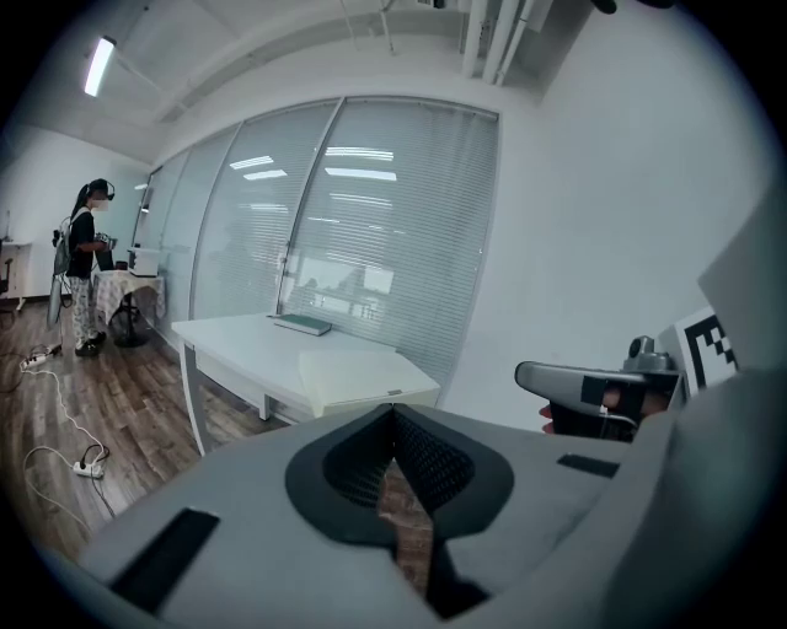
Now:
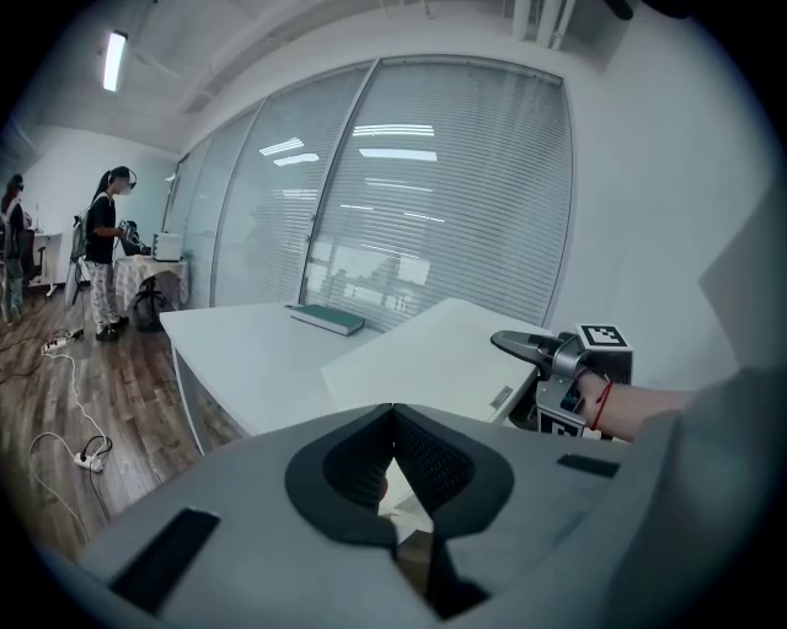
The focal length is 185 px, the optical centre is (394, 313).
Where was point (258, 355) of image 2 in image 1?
[259, 347]
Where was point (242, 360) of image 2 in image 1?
[249, 350]
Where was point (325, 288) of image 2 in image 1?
[293, 298]
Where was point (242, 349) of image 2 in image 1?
[247, 344]
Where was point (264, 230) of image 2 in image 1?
[244, 251]
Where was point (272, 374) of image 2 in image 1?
[271, 356]
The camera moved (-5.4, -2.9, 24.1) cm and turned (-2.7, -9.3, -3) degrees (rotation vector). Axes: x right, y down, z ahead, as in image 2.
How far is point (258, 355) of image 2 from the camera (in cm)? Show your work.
Same point in image 1: (259, 347)
Lens distortion: too large to triangulate
Depth ≈ 35.8 cm
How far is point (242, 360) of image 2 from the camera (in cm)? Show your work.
Same point in image 1: (249, 350)
Lens distortion: too large to triangulate
Depth ≈ 31.9 cm
